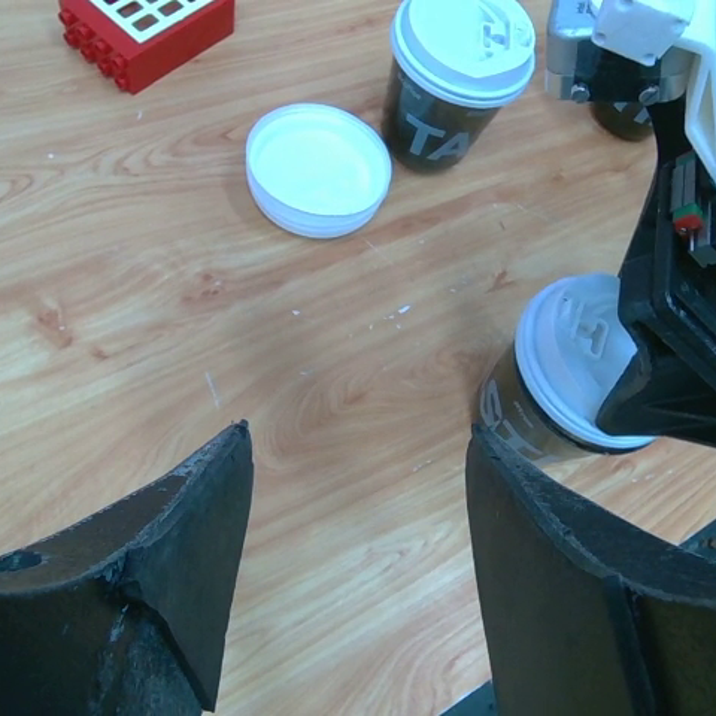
Query: How far forward must the end effector still travel before its fingertips draw even with the white lid at pixel [319, 167]?
Result: Approx. 27.9 centimetres.
Query: How far forward must the end effector still travel before its fingertips draw even with the cup at pixel [466, 41]?
Result: Approx. 30.2 centimetres.
Query: Is the gripper currently to the right of the white lid at pixel [319, 167], so that it must move left?
Result: Yes.
Query: How far should you strafe to line up with the cup at pixel [466, 41]?
Result: It's 5.9 centimetres right.
